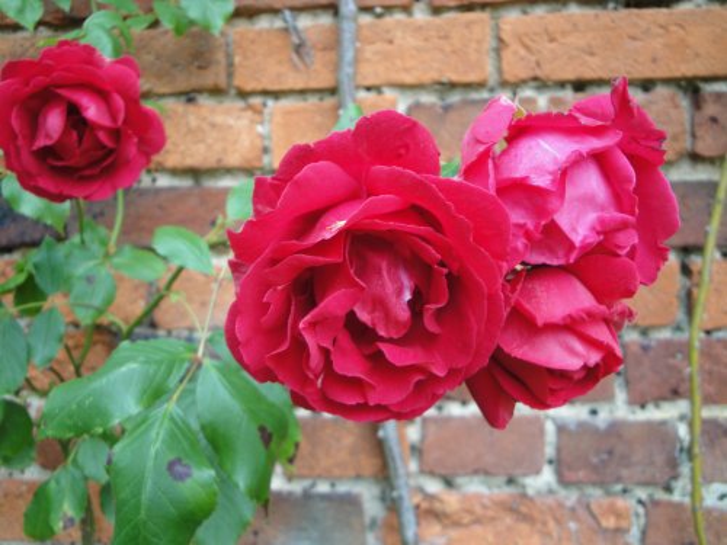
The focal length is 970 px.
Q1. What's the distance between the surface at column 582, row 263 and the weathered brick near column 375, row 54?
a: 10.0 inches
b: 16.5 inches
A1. b

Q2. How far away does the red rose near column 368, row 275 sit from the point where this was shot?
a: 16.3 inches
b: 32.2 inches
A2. a

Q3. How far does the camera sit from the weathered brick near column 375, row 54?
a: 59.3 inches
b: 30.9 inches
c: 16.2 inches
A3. b

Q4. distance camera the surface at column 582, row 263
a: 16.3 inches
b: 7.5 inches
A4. a

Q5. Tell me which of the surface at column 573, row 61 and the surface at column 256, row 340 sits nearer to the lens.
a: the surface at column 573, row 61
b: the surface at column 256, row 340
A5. b

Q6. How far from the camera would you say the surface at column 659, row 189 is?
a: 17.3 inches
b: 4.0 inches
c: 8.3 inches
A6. a

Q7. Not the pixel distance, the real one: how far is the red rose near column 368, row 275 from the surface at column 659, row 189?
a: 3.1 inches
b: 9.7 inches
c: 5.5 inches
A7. c

